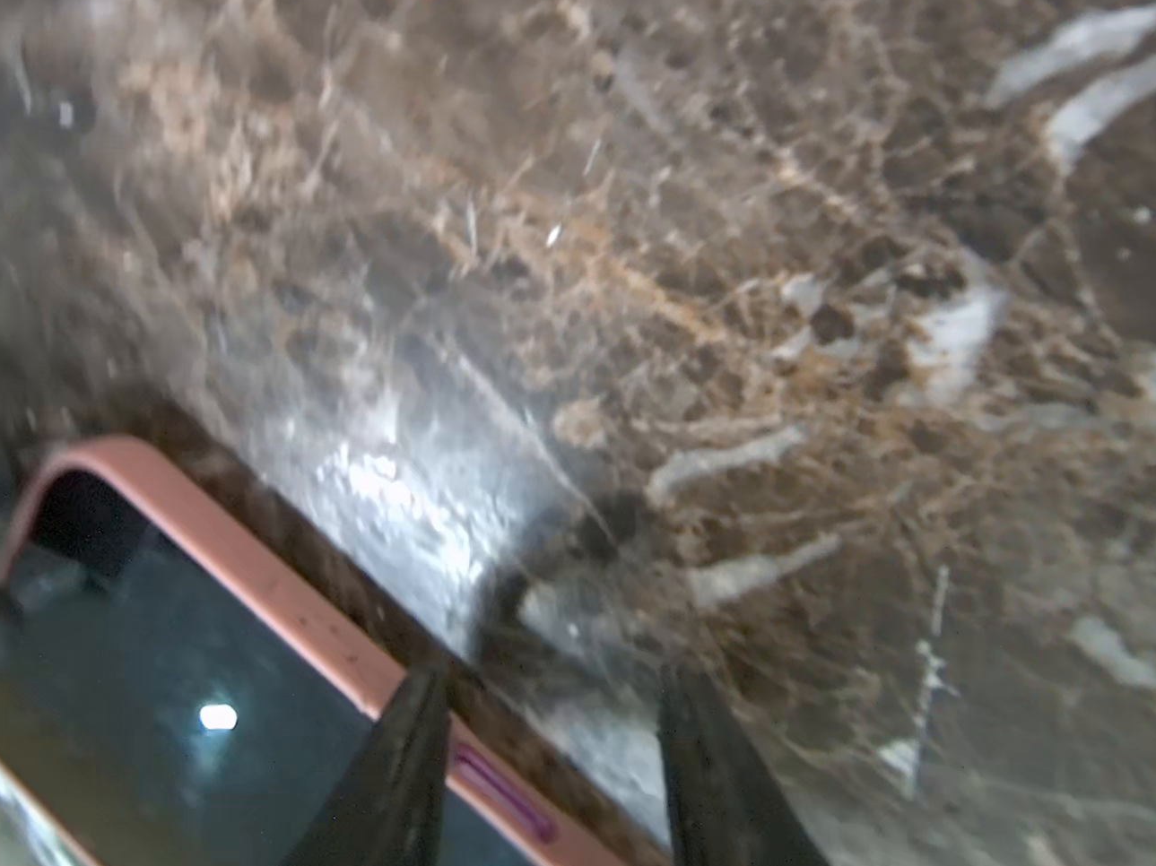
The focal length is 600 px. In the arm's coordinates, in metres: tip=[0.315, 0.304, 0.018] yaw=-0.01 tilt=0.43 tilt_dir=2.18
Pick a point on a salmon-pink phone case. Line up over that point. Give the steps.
Salmon-pink phone case: pixel (253, 554)
Spot straight below the gripper: (559, 667)
Offset right in the image ≈ -0.054 m
Offset up in the image ≈ 0.015 m
Image right, in the arm's axes = (cos(yaw), sin(yaw)) = (cos(-0.01), sin(-0.01)) = (1.000, -0.010)
Image up, in the arm's axes = (-sin(yaw), cos(yaw)) = (0.010, 1.000)
Move = offset right × image right + offset up × image up = -0.054 × (1.000, -0.010) + 0.015 × (0.010, 1.000) = (-0.054, 0.016) m
Goal = tip + move = (0.315, 0.304) + (-0.054, 0.016) = (0.261, 0.320) m
Length of the move = √((-0.054)² + 0.016²) = 0.056 m
Lined up before moving (within 0.02 m)? 0.056 ≥ 0.02, so no
